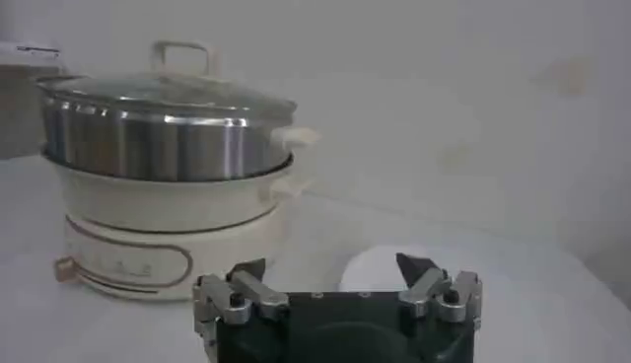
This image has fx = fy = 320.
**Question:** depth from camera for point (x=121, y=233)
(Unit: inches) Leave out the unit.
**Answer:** 12.8

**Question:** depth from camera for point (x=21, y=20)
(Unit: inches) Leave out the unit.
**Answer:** 32.6

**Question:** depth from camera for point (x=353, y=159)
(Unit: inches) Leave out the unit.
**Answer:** 27.3

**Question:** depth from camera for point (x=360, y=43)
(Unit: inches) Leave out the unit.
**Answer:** 24.6

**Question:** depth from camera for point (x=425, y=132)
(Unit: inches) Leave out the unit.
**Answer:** 25.1

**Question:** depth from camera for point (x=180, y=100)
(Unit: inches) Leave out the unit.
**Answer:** 11.9

